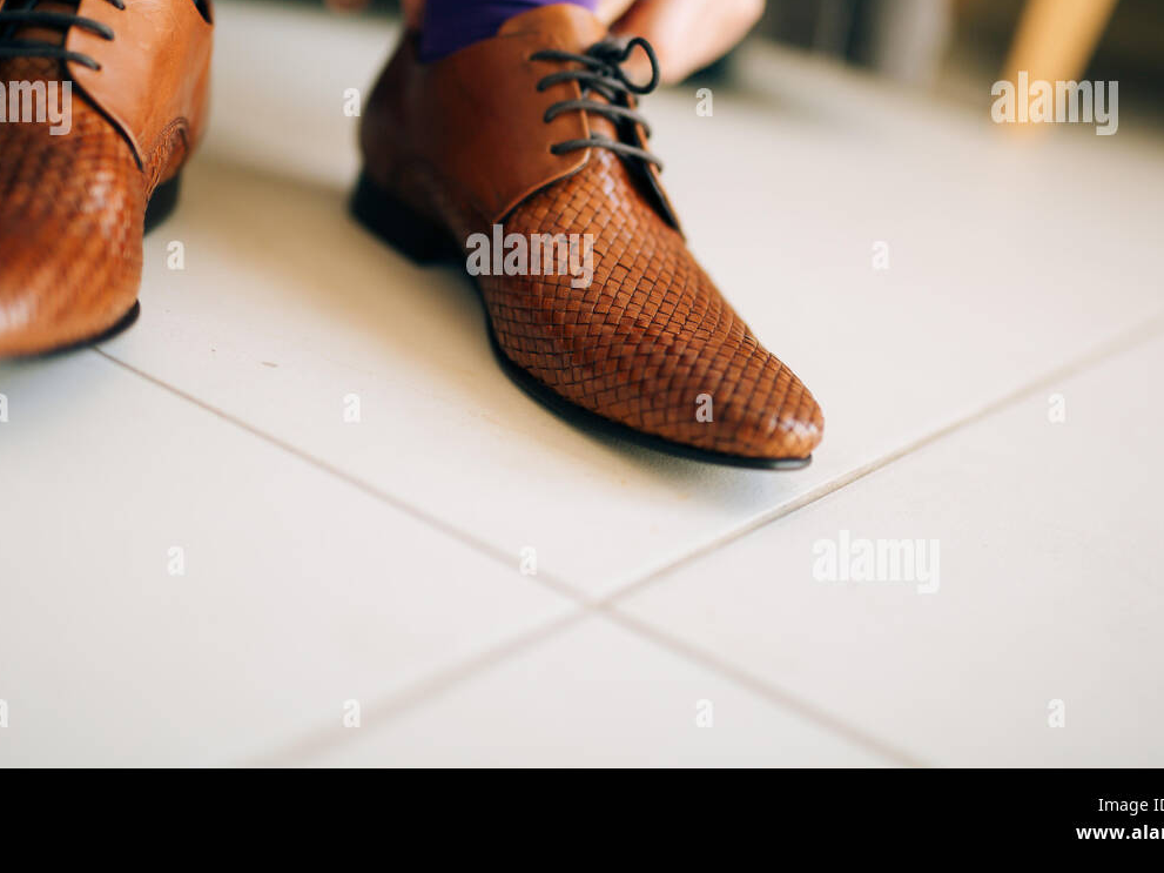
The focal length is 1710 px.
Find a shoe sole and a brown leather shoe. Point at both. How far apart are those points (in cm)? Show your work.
Shoe sole: at (442, 253), depth ≈ 76.4 cm
Brown leather shoe: at (607, 221), depth ≈ 67.0 cm
Gap across the image ≈ 7.1 cm
Depth gap = 76.4 − 67.0 = 9.4 cm
Total distance = √(gap across the image² + depth gap²) = √(7.1² + 9.4²) = 11.8 cm
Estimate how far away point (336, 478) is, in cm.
58.3
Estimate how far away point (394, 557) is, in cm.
55.0
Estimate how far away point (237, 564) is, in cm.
53.6
